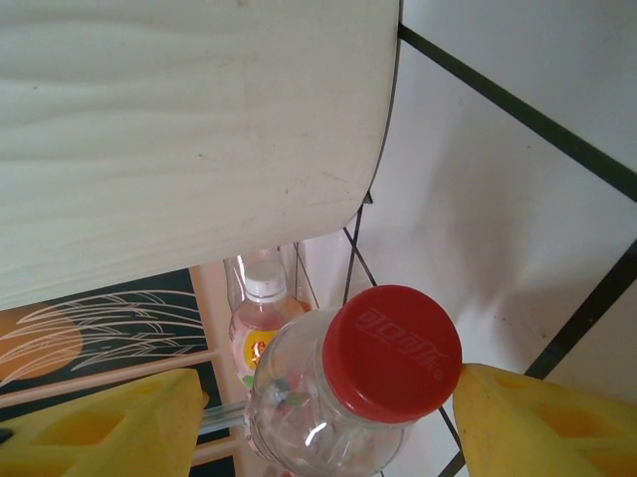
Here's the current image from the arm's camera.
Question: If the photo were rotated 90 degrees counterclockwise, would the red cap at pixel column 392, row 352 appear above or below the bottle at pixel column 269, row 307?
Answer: above

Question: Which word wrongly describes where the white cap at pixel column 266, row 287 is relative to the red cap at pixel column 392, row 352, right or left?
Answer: right

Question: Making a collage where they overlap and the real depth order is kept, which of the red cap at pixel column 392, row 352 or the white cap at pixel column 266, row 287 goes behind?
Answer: the white cap

